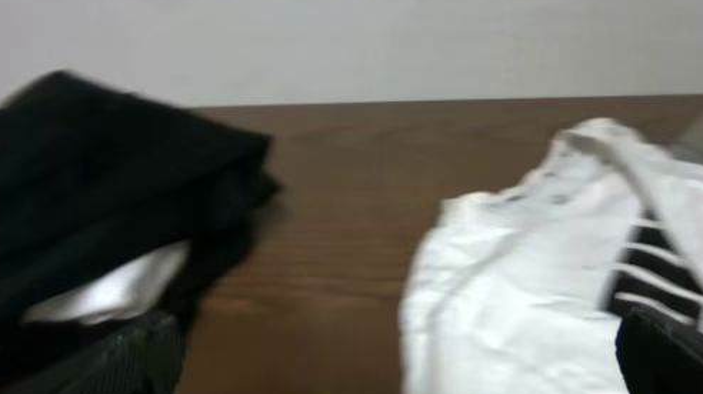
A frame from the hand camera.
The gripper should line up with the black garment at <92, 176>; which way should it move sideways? left
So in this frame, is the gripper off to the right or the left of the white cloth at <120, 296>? right
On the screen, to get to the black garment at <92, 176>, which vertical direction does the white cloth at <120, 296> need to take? up
